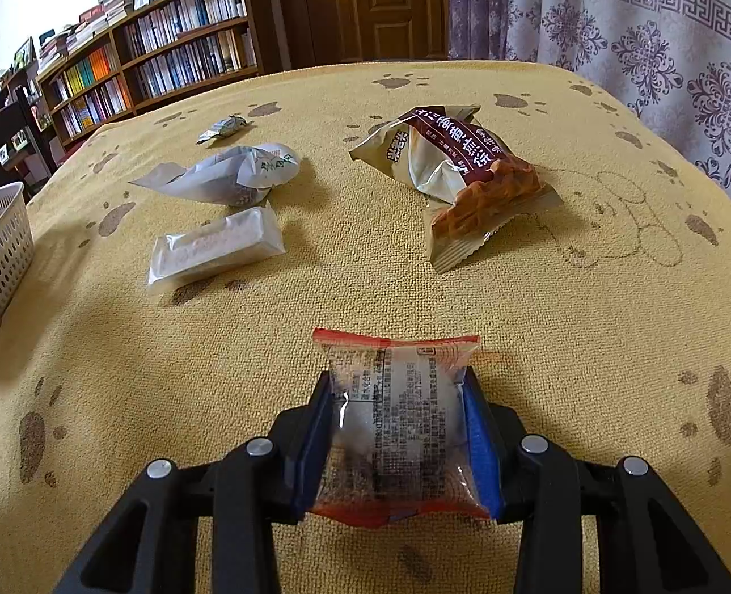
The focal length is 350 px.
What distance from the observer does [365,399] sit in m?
0.10

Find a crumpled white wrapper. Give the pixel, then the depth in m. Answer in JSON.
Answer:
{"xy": [229, 175], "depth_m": 0.183}

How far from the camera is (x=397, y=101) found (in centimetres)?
29.6

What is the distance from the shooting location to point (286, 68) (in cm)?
141.9

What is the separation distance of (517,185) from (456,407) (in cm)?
10.8

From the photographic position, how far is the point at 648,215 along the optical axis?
0.17 meters

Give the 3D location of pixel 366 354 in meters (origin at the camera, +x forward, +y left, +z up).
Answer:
(0.109, 0.000, -0.018)

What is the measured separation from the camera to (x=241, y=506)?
57mm

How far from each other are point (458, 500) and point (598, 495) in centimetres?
4.1

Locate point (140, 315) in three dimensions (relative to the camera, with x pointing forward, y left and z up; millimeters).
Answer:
(164, 125, -11)

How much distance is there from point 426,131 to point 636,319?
13.7cm

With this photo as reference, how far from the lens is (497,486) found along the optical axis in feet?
0.21

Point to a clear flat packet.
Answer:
(215,252)

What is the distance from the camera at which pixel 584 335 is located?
0.13 metres

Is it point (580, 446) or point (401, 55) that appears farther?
point (401, 55)

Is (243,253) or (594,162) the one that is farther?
(594,162)

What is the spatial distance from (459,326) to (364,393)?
5.6 cm

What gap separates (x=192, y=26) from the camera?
1.10m

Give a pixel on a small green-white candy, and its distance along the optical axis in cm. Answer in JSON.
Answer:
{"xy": [224, 130], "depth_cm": 28.0}

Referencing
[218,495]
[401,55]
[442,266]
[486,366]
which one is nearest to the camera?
[218,495]
